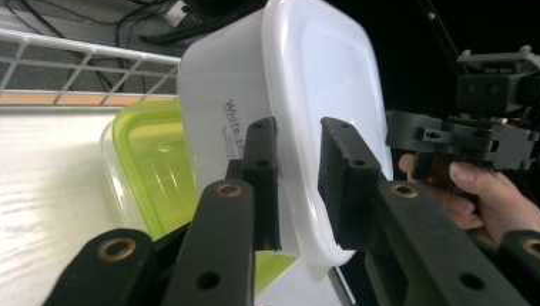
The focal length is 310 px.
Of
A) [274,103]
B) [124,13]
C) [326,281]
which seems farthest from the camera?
[124,13]

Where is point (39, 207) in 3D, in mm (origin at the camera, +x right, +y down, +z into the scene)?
(-108, 25, 147)

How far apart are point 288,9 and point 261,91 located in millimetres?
34

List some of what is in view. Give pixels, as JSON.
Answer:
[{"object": "green-lidded box", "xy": [147, 158]}, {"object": "white lip", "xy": [311, 73]}]

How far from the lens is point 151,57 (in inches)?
6.83

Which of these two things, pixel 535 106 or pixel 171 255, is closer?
pixel 171 255

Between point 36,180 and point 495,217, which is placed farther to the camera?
point 495,217

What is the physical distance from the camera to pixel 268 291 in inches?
19.58

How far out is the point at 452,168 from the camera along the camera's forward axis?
21.8 cm

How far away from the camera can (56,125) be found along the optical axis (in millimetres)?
168

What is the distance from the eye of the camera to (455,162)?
22.3 centimetres

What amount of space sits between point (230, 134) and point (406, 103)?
1.155m

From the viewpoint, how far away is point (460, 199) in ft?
0.762

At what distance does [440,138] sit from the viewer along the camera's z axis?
207 mm

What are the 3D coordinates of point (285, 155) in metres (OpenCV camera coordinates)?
(0.006, 0.001, 0.115)

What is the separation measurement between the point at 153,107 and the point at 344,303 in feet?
2.017

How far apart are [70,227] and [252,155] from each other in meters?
0.118

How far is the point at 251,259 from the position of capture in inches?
2.26
